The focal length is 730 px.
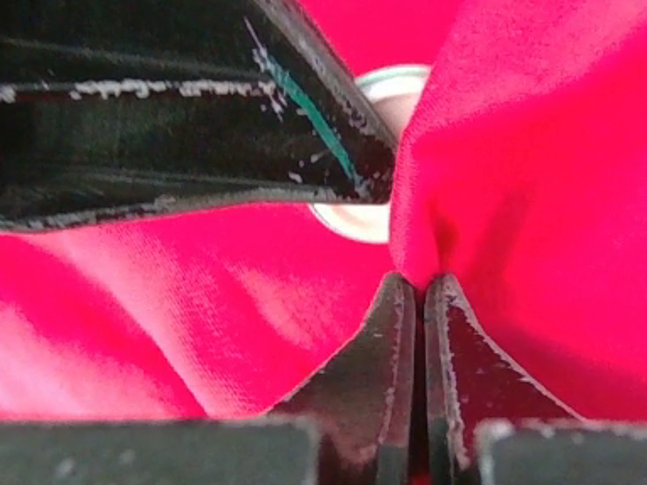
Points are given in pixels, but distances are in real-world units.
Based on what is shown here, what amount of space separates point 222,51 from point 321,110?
0.021 m

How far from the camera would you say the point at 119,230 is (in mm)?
182

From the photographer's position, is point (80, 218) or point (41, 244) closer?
point (80, 218)

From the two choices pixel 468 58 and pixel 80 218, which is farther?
pixel 468 58

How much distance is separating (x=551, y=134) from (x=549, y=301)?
3.5cm

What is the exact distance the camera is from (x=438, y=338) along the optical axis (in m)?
0.105

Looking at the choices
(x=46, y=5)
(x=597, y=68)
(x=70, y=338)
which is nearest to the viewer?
(x=46, y=5)

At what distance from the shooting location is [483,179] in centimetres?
14.8

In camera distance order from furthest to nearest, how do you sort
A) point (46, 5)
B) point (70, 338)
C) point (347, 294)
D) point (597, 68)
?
point (70, 338) > point (347, 294) > point (597, 68) > point (46, 5)

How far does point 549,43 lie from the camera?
0.473 ft

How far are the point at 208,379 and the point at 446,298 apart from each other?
6.6 centimetres

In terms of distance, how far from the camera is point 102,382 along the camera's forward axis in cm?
18.2

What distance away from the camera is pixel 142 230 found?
0.180 m

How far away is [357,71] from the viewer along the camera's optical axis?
0.177 metres

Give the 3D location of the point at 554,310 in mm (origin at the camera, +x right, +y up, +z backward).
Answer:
(49, -14, -148)

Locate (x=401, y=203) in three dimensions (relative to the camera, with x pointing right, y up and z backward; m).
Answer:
(0.016, 0.008, -0.143)

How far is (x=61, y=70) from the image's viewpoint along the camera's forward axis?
0.111 meters

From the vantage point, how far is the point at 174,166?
131 mm

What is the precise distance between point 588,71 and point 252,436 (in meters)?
0.129

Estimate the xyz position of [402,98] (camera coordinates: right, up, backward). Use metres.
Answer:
(0.016, 0.029, -0.146)

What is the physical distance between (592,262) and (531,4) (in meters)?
0.057

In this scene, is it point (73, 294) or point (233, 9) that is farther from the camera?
point (73, 294)
